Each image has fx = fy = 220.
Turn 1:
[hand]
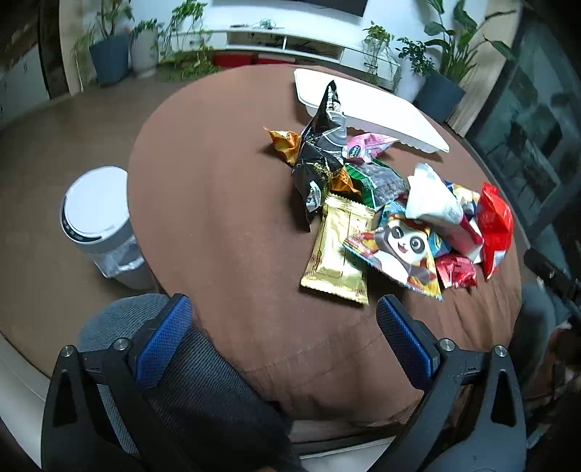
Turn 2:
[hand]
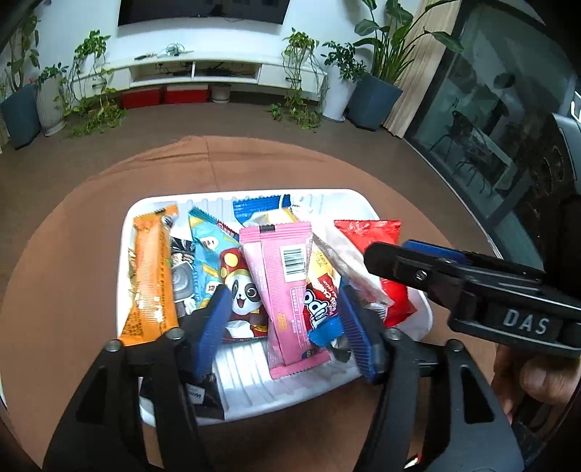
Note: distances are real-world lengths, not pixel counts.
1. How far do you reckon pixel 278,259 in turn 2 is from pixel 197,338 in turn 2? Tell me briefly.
Roughly 3.1 in.
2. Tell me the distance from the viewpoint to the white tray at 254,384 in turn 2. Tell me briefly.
The depth is 5.5 in.
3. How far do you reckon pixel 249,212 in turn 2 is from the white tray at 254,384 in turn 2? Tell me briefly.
About 5.7 in.
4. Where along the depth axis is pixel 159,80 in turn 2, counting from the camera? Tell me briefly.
The depth is 49.4 in.
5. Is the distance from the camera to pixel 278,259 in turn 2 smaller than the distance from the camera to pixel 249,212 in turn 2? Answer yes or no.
yes
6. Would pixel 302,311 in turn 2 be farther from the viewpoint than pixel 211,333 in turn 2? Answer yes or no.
yes
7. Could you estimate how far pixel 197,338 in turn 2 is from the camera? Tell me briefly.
That's 2.9 in.
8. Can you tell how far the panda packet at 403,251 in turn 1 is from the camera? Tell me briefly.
Maybe 5.8 in.
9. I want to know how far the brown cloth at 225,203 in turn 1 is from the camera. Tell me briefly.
About 8.2 in.
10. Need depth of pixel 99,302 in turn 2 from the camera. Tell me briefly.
5.6 in.
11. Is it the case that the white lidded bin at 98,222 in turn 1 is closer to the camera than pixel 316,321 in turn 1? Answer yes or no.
no
